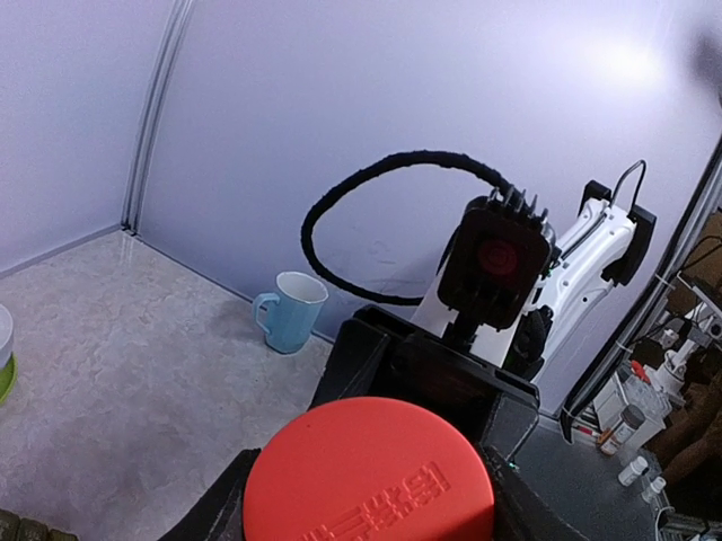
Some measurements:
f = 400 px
Q: How far does the spot at pixel [657, 315] lie from the point of view of this shot?
A) 60 centimeters
B) 88 centimeters
A: A)
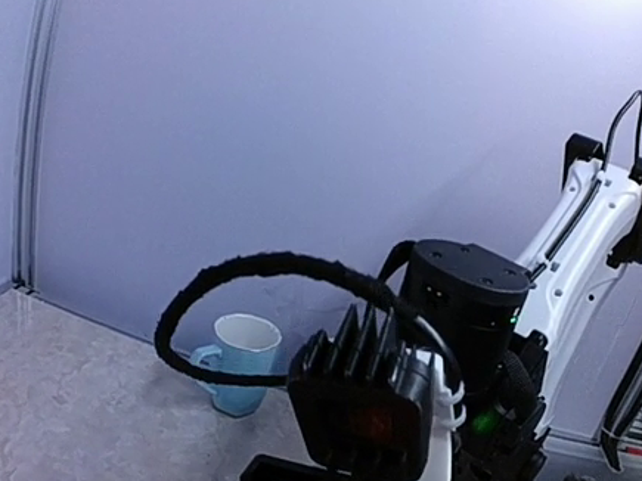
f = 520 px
Q: How far does the spot at pixel [552, 0] lie from the point of view of this shot?
A) 14 centimeters
B) 28 centimeters
C) 57 centimeters
A: C)
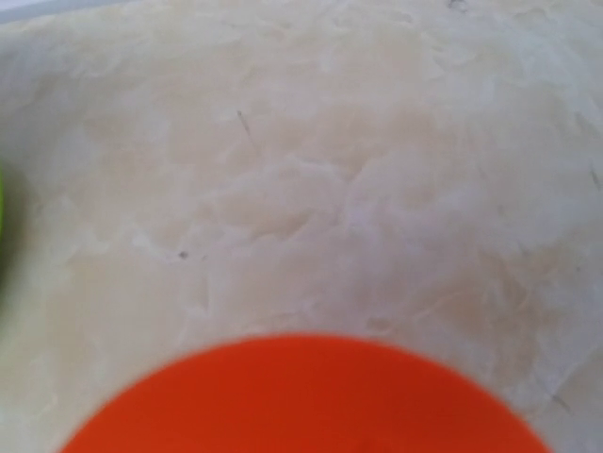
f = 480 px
Q: How far does the spot at pixel [173, 344] lie from the point of view of this shot?
A) 27 centimeters
B) 15 centimeters
A: B)
